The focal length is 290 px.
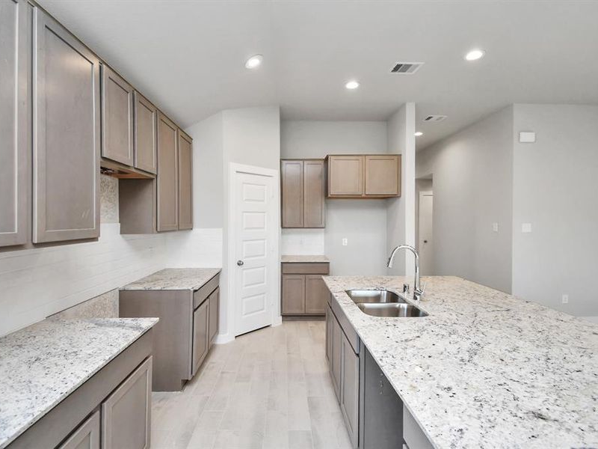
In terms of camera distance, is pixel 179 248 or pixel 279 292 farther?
pixel 279 292

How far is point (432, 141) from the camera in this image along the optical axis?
19.1ft

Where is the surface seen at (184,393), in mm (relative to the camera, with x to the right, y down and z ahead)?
(-979, 1435, 2395)

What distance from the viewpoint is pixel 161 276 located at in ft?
9.53

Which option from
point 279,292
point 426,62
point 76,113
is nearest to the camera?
point 76,113

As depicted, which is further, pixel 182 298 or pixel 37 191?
pixel 182 298

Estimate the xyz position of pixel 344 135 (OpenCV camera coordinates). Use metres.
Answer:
(0.73, -1.44, 4.68)

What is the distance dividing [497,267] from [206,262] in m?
4.05

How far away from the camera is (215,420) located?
81.9 inches

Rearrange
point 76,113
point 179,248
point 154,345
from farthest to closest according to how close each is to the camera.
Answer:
1. point 179,248
2. point 154,345
3. point 76,113

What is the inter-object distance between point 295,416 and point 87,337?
5.08ft

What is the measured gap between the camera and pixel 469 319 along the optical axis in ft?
5.34

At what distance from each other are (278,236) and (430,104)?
275 cm

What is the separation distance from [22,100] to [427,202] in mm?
7520

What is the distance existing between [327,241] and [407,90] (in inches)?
94.5

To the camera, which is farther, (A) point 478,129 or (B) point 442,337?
(A) point 478,129

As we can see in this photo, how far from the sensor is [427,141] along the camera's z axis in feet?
19.3

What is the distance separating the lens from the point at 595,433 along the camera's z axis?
753mm

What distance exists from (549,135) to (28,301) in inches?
228

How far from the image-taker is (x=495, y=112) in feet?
14.1

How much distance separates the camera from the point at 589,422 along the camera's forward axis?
2.60 ft

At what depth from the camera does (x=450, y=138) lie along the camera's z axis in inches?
214

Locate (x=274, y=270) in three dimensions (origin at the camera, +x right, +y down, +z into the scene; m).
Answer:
(-0.34, 0.64, 3.94)
